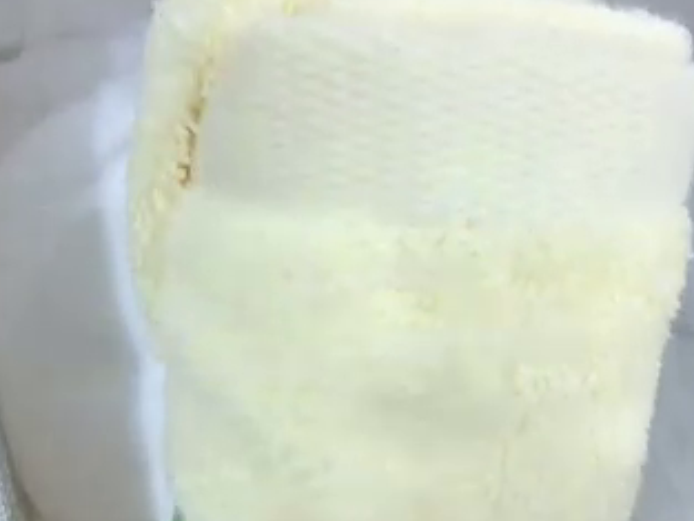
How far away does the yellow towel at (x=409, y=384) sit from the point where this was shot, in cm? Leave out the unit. 8.5
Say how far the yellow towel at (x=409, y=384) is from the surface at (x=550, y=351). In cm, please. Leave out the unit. 1.6
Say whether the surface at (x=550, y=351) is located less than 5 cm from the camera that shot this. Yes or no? No
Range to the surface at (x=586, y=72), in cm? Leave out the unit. 8.0
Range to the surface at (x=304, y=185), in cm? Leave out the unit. 8.3
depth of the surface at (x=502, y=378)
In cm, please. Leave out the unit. 8.5
